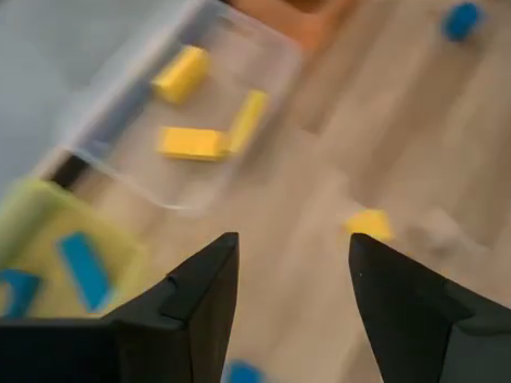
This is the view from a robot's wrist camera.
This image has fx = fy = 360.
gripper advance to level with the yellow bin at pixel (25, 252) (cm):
19.7
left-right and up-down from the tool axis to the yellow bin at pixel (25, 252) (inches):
left 9.5 and down 4.5
